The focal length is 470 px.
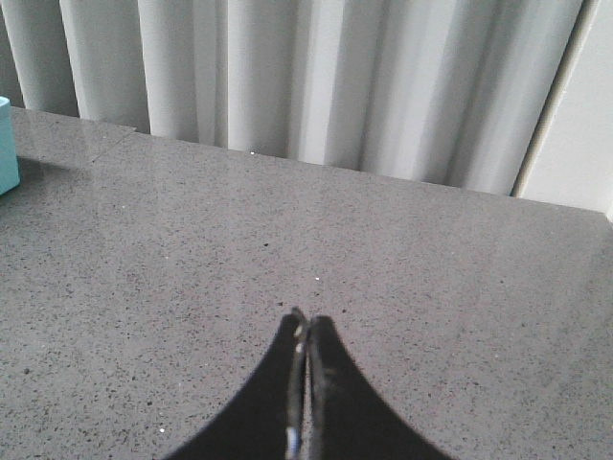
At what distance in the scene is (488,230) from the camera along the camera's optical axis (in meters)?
0.58

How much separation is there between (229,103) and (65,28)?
0.25 m

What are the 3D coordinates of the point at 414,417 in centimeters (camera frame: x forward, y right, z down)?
(35.5, 7.8, 14.8)

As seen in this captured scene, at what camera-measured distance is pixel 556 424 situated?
14.21 inches

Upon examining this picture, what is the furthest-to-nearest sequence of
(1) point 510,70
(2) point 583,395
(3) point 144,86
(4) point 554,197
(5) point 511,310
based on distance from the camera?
(3) point 144,86
(4) point 554,197
(1) point 510,70
(5) point 511,310
(2) point 583,395

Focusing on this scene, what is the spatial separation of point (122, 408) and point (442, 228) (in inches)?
15.77

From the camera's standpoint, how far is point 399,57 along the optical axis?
62.6cm

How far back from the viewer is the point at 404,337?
420mm

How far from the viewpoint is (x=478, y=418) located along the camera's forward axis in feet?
1.18

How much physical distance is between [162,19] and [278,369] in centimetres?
65.3

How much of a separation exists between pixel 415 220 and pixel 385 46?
0.24 metres

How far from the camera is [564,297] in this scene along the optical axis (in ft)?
1.59

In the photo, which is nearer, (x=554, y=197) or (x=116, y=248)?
(x=116, y=248)

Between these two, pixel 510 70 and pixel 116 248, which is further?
pixel 510 70

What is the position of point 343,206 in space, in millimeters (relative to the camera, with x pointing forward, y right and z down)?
(598, 42, -17)

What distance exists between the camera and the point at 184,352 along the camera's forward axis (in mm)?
384

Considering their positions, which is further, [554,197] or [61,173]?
[554,197]

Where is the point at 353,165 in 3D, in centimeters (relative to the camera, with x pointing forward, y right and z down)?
(72.7, 6.8, -8.5)

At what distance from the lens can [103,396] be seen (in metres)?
0.34

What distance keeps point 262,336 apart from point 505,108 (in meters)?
0.43

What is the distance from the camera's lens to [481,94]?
0.64 metres

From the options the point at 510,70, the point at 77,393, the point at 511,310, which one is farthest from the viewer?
the point at 510,70

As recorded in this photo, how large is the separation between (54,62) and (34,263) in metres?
0.41
